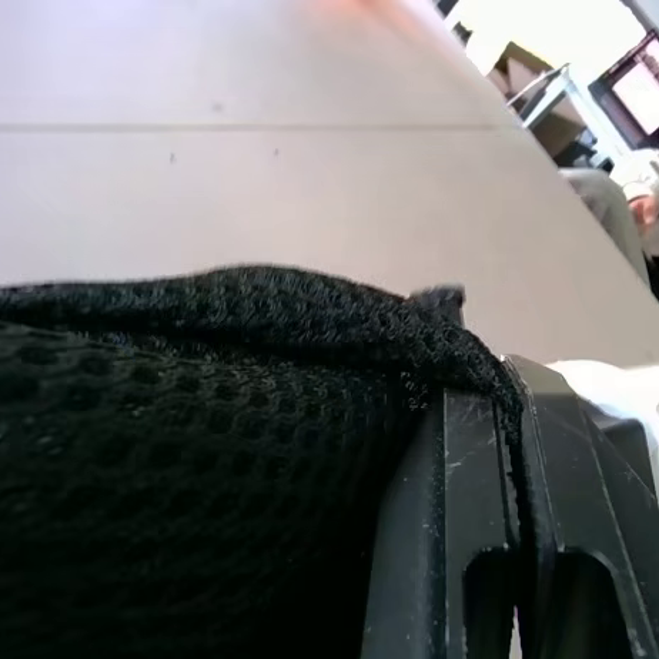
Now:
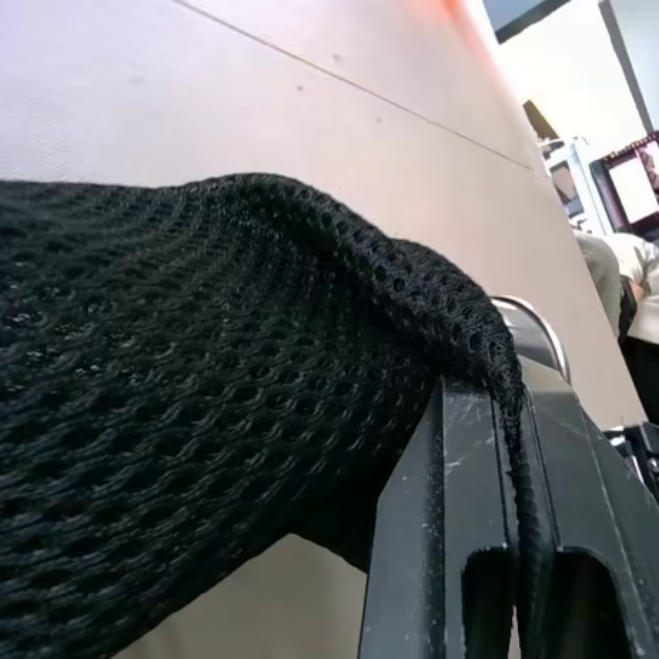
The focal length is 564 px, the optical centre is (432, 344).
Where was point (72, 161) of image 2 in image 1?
out of view
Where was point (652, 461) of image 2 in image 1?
hidden
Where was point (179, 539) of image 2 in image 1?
on the gripper
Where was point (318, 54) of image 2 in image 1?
[194, 113]
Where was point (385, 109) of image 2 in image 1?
[287, 137]
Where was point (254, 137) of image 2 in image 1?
[123, 229]
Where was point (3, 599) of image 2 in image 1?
on the gripper
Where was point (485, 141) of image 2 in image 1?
[427, 121]
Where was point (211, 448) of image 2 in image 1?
on the gripper
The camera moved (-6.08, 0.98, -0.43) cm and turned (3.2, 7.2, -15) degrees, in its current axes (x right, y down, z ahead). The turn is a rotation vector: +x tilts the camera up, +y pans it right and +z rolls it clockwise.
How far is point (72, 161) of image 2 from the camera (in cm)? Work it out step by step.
Match in image 1: out of view, so can't triangulate
Estimated depth ≈ 12.7 cm
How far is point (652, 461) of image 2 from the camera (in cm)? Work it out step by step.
Match in image 1: hidden, so can't triangulate
Estimated depth ≈ 15.6 cm
